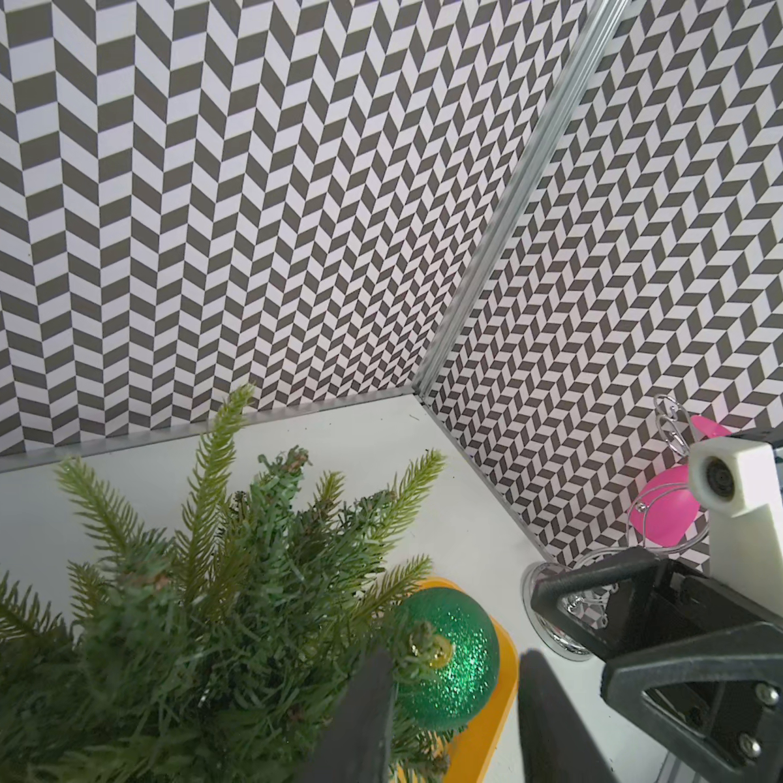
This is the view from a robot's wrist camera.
- How far off is the green ornament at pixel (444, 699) from whoever took this picture, in metres?
- In camera coordinates, the green ornament has a depth of 0.181 metres.
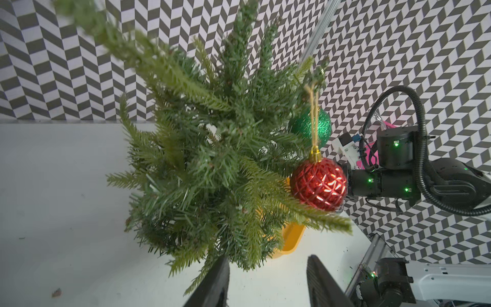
- How far off is the green ornament at pixel (299, 124) from whoever took this picture, in metres?
- In camera coordinates, the green ornament at pixel (299, 124) has a depth of 0.215 metres.
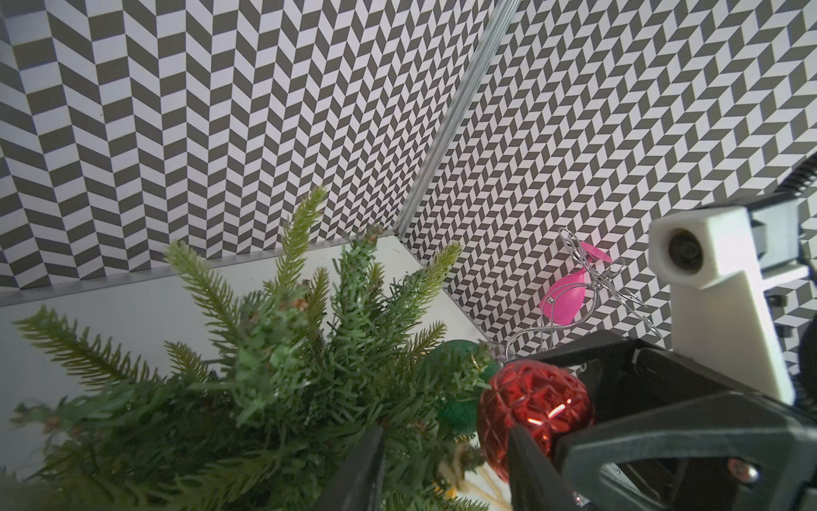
- How far off is the red ornament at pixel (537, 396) from whoever took this picture, in metres?
- In camera coordinates, the red ornament has a depth of 0.120 metres.
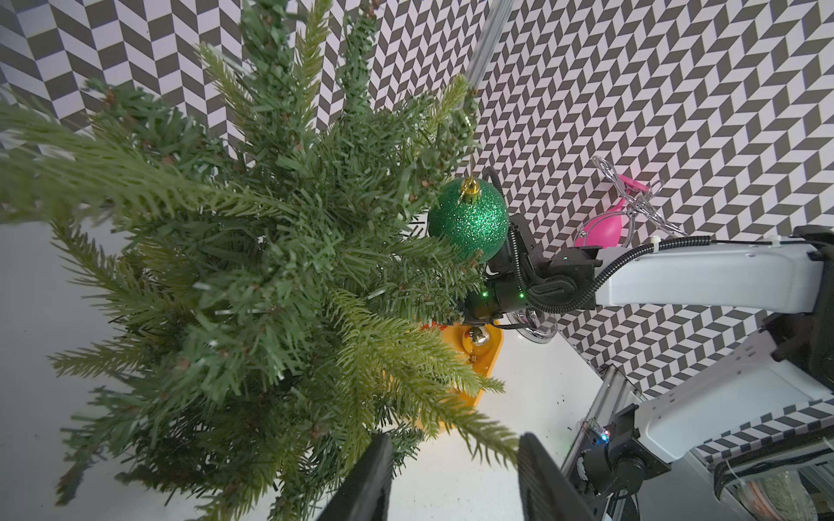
- How far off is the green ornament from whoever took this picture, in metres?
- In camera coordinates, the green ornament has a depth of 0.183 metres.
